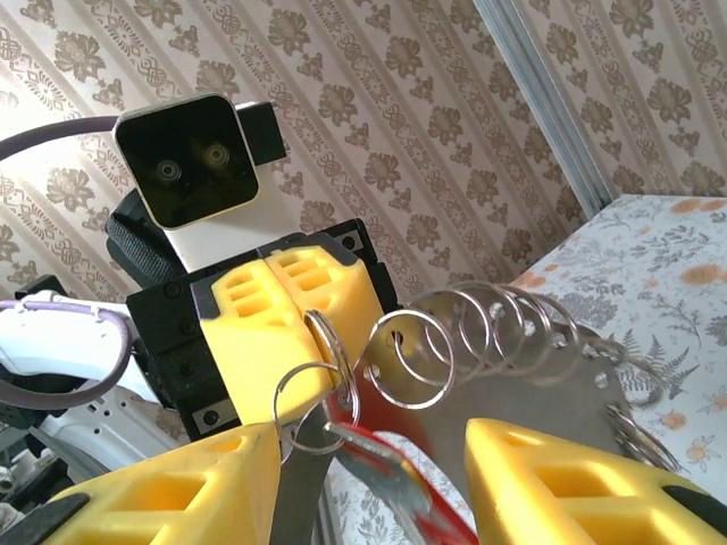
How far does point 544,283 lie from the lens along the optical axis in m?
0.732

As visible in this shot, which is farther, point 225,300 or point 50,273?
point 50,273

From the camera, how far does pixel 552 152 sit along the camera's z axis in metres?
0.851

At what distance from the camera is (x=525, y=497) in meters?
0.062

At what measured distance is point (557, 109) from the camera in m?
0.808

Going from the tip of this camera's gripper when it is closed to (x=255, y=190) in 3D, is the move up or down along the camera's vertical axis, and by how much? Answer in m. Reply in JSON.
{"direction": "up", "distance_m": 0.068}

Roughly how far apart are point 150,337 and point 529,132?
82.4cm

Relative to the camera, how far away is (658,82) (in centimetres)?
61.4

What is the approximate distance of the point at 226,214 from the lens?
0.174 meters

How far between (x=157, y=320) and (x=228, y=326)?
2.50 inches

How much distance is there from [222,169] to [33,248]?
0.706m

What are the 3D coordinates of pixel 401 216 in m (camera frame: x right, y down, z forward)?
(0.063, -0.102, 0.809)

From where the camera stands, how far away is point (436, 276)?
0.848 m

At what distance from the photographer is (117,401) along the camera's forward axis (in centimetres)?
45.2

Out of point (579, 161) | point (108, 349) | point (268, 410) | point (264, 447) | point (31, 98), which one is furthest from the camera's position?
point (579, 161)

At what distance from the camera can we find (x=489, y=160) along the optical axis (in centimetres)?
82.6

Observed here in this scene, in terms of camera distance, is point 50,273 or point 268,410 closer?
point 268,410

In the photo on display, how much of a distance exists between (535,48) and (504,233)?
1.086ft

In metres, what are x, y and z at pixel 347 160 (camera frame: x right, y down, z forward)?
(-0.034, -0.193, 0.769)

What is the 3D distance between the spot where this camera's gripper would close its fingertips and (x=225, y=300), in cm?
6.4

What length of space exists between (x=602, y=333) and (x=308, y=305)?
548mm

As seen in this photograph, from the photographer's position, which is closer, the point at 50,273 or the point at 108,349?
the point at 108,349

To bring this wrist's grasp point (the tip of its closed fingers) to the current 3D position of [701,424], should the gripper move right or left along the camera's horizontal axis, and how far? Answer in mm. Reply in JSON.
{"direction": "right", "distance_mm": 301}

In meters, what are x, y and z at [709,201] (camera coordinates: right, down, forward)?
(0.503, -0.104, 0.643)

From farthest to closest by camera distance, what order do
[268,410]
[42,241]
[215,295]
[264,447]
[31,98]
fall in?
[42,241]
[31,98]
[215,295]
[268,410]
[264,447]

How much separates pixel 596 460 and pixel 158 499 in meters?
0.071

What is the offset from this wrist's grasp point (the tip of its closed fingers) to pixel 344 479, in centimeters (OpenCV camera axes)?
(-3.3, 26.1, 53.9)
